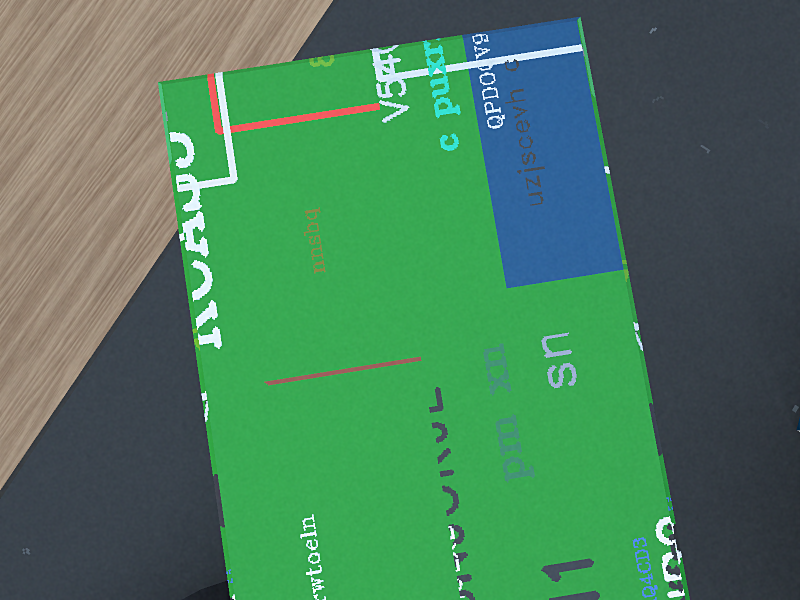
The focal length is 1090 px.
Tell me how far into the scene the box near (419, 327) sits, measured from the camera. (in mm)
155 millimeters
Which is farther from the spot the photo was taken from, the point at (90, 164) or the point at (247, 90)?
the point at (90, 164)
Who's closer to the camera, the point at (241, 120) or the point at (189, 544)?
the point at (241, 120)
